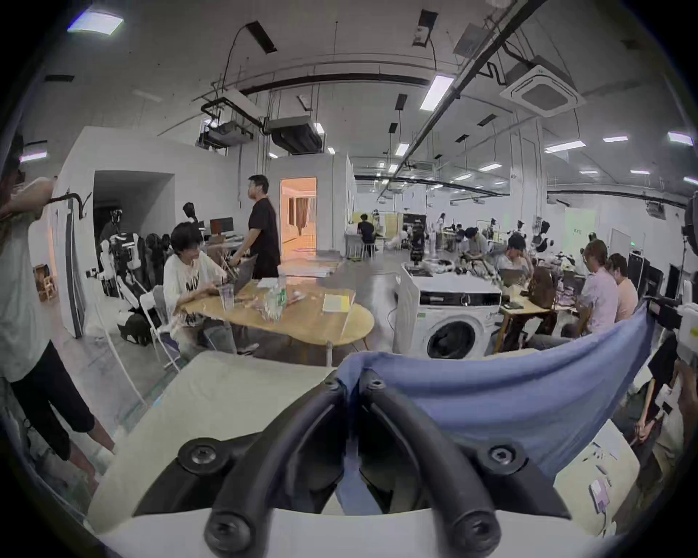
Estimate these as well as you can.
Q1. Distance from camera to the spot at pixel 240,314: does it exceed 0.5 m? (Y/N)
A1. Y

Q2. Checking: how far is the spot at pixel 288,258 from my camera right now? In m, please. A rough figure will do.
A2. about 5.6 m

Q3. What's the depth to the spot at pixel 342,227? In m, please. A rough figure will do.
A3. about 5.9 m

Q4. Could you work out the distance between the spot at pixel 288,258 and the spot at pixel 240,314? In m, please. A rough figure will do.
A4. about 4.8 m

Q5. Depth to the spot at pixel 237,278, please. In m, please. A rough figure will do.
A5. about 1.1 m

